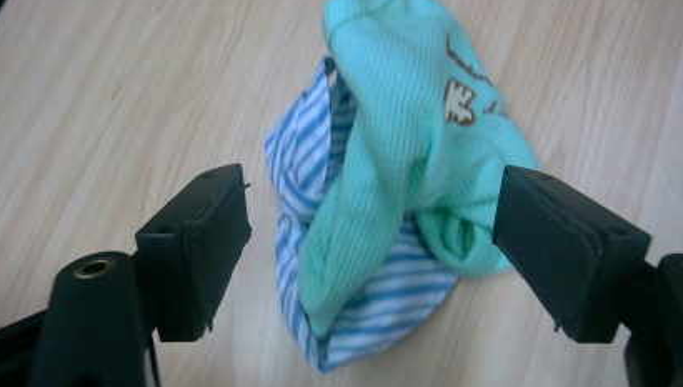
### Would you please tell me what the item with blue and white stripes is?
It is a crumpled piece of striped cloth.

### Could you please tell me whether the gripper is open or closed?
It is open.

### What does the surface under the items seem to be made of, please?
Wood or wood-look laminate.

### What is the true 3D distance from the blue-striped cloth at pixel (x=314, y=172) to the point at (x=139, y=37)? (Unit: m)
Around 0.211 m.

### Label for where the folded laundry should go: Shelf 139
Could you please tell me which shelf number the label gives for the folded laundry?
The label gives shelf number 139.

